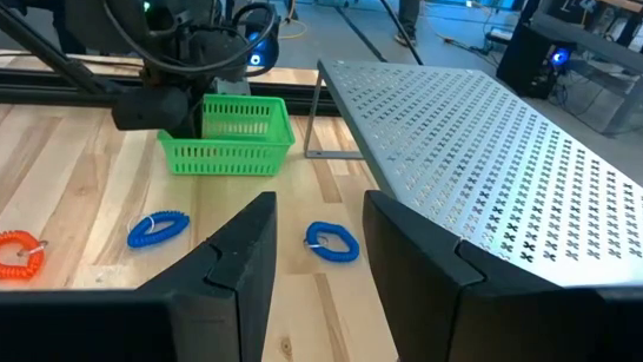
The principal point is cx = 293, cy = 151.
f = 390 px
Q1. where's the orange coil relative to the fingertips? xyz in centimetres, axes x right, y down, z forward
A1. (-24.9, 8.2, 20.3)

